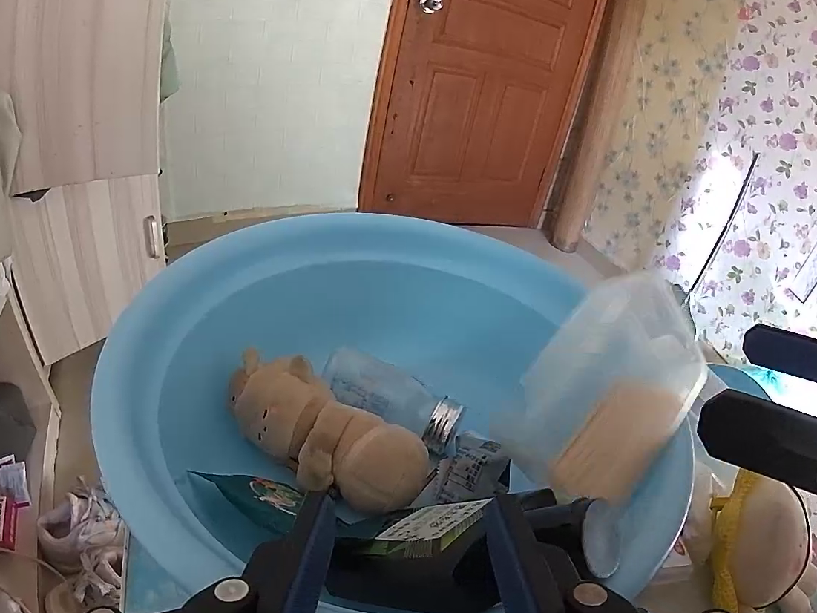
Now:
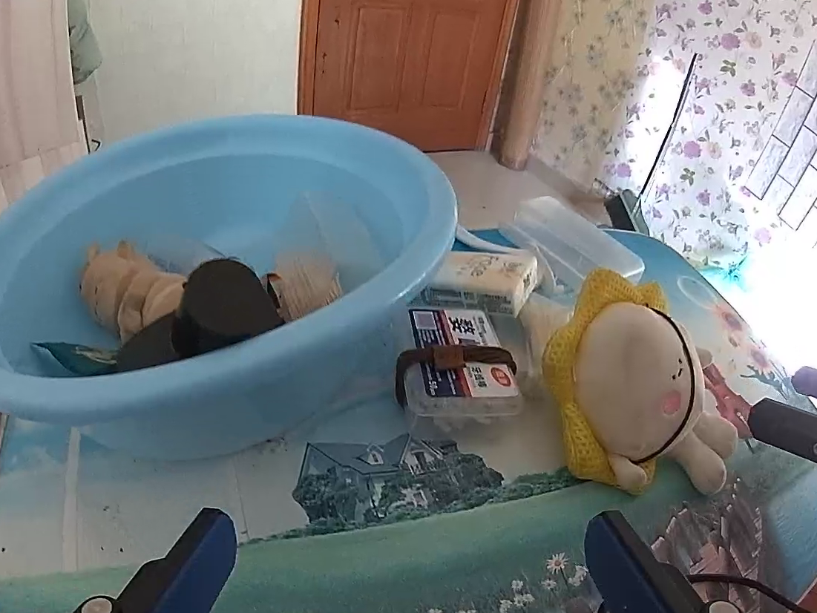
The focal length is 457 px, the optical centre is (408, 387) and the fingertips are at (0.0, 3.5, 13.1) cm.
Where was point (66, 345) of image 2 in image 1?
[234, 480]
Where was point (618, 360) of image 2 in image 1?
[767, 534]
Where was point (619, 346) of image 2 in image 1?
[769, 522]
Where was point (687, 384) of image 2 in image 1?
[806, 549]
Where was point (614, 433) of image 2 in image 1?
[749, 590]
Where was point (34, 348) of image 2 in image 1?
[193, 478]
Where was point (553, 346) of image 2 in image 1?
[726, 523]
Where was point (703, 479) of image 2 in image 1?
out of view
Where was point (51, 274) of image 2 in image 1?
[200, 380]
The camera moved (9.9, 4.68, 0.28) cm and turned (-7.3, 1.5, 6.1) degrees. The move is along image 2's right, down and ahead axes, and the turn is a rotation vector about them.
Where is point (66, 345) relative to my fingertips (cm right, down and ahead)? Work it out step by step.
Same point in image 1: (234, 480)
Lens distortion: too large to triangulate
Estimated depth ≈ 17.8 cm
Right of the camera ≈ -16.8 cm
Down from the camera ≈ -2.1 cm
Offset = (right, down, depth) − fingertips = (-16.8, -2.1, 17.8) − (0.0, 3.5, 13.1) = (-16.8, -5.6, 4.7) cm
Between the fingers? no
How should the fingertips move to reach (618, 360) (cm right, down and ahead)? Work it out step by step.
Same point in image 1: (767, 534)
Lens distortion: too large to triangulate
Estimated depth ≈ 18.8 cm
Right of the camera ≈ 9.3 cm
Down from the camera ≈ -1.2 cm
Offset = (right, down, depth) − fingertips = (9.3, -1.2, 18.8) − (0.0, 3.5, 13.1) = (9.3, -4.7, 5.7) cm
Between the fingers? no
